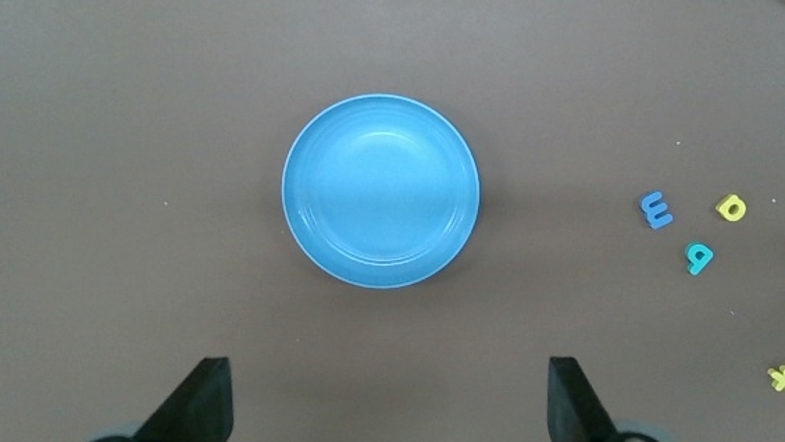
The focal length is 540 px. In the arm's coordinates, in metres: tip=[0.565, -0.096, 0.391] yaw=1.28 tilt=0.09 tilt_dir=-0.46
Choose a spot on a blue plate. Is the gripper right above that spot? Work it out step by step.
Blue plate: at (381, 192)
Going straight down, the gripper lands at: (421, 159)
Gap right in the picture ≈ -0.041 m
Gap up in the picture ≈ -0.033 m
Picture right, in the arm's axes = (cos(yaw), sin(yaw)) = (cos(1.28), sin(1.28)) = (0.287, 0.958)
Picture up, in the arm's axes = (-sin(yaw), cos(yaw)) = (-0.958, 0.287)
Move = gap right · picture right + gap up · picture up = -0.041 · (0.287, 0.958) + (-0.033) · (-0.958, 0.287) = (0.020, -0.049) m
Goal = tip + move = (0.565, -0.096) + (0.020, -0.049) = (0.585, -0.145) m
Length of the move = √(0.020² + (-0.049)²) = 0.053 m
Lined up (within 0.02 m)? 0.053 ≥ 0.02, so no
